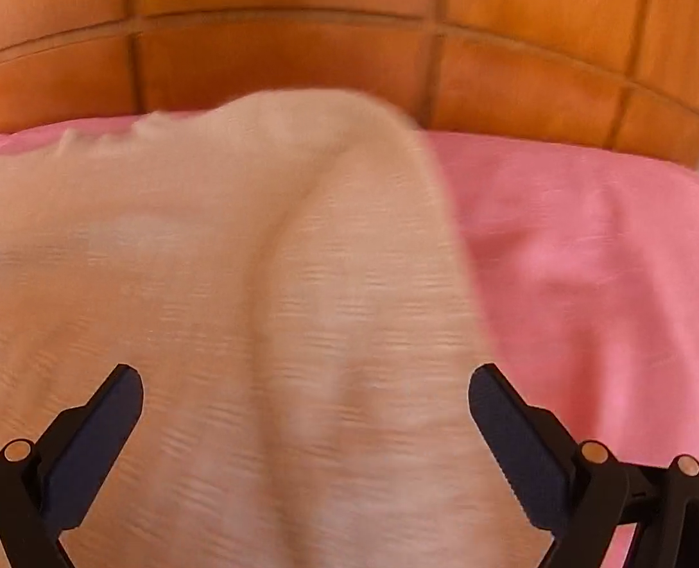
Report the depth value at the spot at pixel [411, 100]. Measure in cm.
48.3 cm
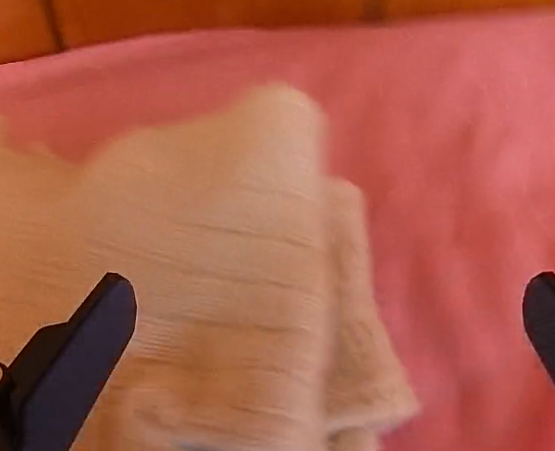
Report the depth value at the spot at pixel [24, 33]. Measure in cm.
48.1 cm
